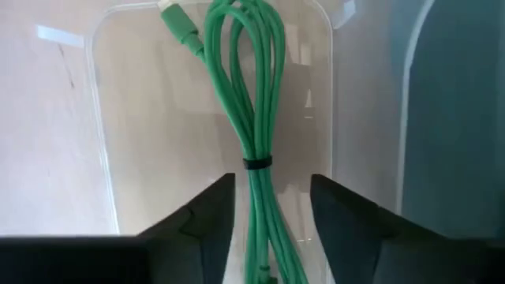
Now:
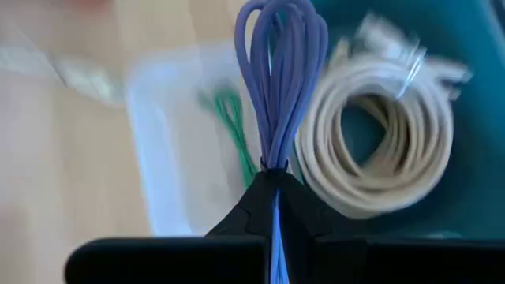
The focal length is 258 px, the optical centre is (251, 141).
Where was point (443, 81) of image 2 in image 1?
out of view
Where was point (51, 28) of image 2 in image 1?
out of view
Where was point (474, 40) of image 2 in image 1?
out of view
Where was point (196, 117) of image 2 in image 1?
[161, 61]
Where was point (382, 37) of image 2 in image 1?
out of view
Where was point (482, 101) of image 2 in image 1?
out of view
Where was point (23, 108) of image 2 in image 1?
out of view
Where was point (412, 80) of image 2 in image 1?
out of view
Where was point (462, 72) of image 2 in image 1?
out of view
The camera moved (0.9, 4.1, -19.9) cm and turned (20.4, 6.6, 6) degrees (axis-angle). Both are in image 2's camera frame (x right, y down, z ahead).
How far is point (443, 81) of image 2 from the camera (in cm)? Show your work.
Match in image 1: out of view, so can't triangulate
Depth ≈ 24.5 cm
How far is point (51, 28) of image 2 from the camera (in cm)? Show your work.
Match in image 1: out of view, so can't triangulate
Depth ≈ 33.7 cm
